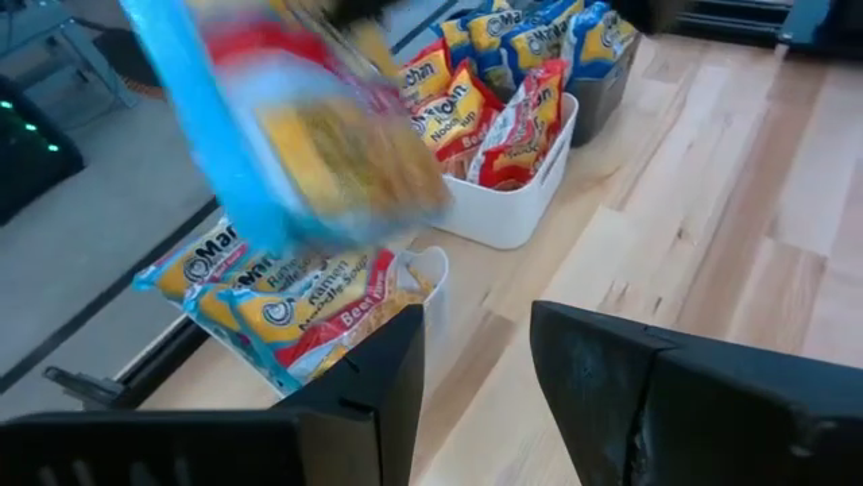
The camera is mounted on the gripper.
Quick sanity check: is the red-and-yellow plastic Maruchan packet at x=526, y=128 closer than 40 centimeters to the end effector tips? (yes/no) yes
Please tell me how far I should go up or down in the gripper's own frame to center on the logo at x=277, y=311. down: 7.9 centimeters
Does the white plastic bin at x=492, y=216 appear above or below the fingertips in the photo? above
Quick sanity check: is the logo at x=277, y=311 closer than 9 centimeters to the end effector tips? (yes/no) no
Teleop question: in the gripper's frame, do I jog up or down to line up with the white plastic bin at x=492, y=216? down
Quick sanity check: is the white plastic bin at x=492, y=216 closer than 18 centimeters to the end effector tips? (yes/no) no
